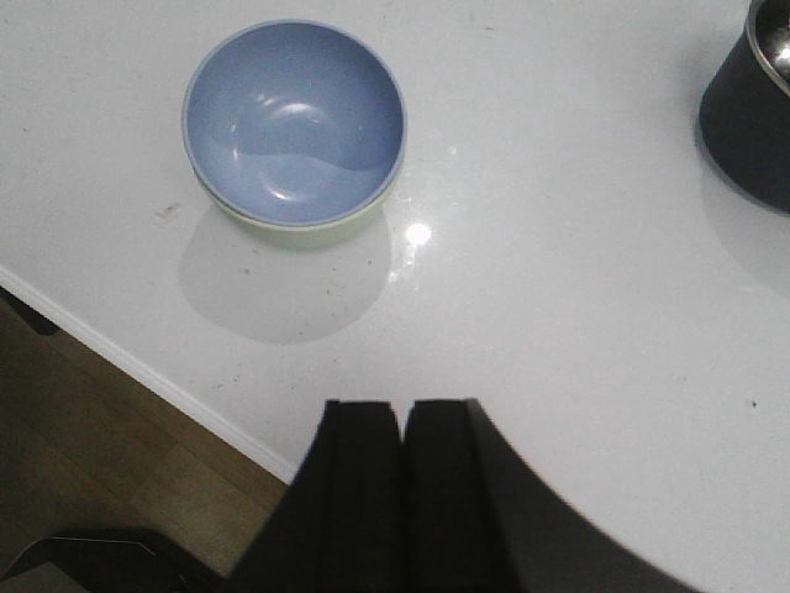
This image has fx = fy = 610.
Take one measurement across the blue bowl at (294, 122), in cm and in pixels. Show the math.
Physical size ≈ 13.4 cm
Opposite edges: (183, 126), (404, 126)
Size in pixels = 404 - 183 = 221 px
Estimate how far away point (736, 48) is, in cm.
44.9
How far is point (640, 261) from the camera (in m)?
0.431
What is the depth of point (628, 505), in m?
0.354
